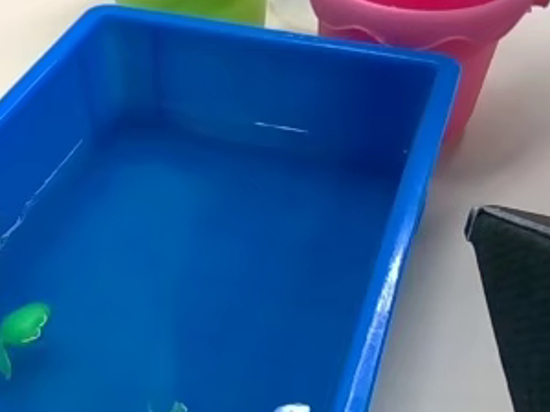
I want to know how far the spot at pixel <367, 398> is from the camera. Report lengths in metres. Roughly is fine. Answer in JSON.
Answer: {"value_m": 0.20}
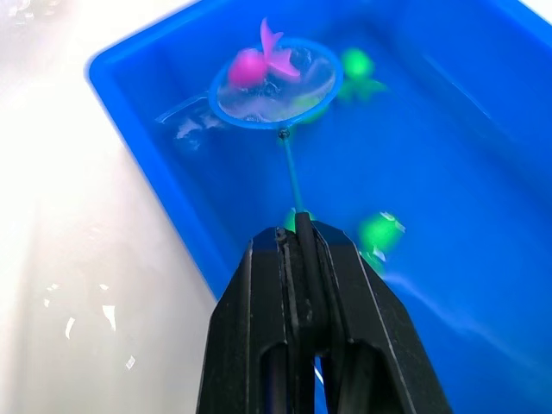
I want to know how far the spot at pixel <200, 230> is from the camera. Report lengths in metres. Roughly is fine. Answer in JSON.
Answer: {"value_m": 0.13}
